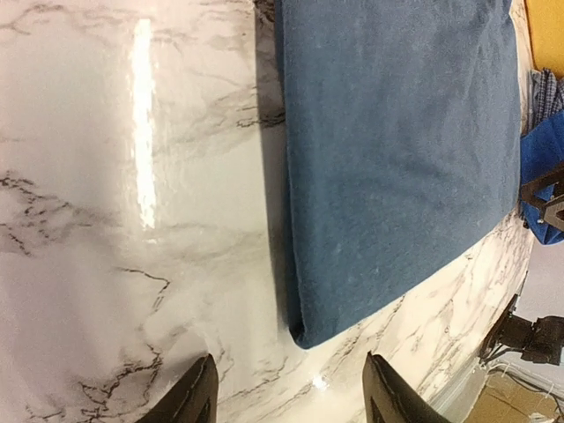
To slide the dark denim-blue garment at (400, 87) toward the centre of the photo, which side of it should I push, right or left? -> right
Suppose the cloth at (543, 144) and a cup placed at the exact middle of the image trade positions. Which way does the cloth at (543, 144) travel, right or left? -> left
